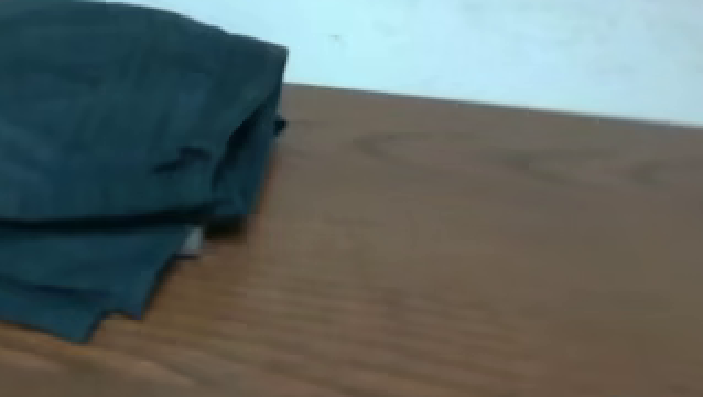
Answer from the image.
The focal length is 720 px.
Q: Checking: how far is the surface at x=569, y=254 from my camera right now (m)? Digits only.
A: 0.45
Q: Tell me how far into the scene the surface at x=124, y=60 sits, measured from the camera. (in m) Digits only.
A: 0.44
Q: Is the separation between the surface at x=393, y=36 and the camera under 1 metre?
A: yep
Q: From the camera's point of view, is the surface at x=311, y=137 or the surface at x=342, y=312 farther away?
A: surface at x=311, y=137
